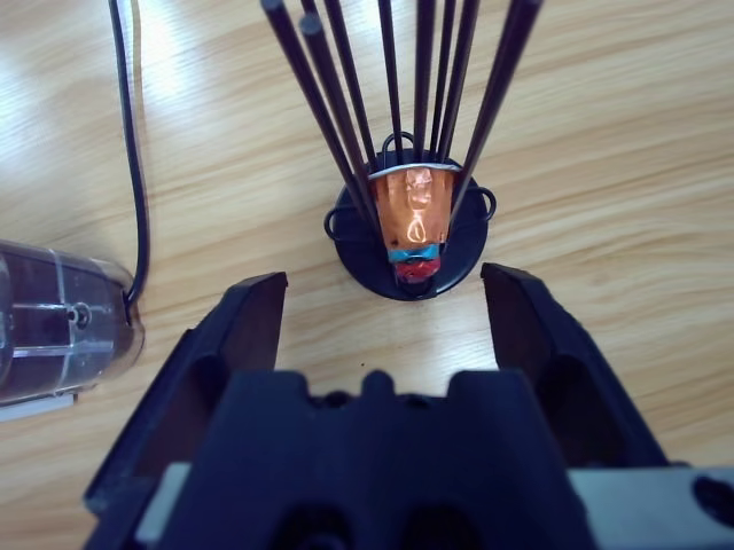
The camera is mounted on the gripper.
Estimate the distance that separates the orange capsule located at 413,212 and point 377,322. (Unit: cm) Round it. Digits only.
13
Estimate the distance that separates point 213,102 and the capsule rack located at 411,245. (Unit: cm) Round it. Digits only.
24
Estimate the distance that separates point 533,195 and point 556,70. (Unit: cm) Round it. Digits only.
10
Estimate the distance that separates point 575,139 and point 719,228. (Unit: cm) Round it. Digits only.
12
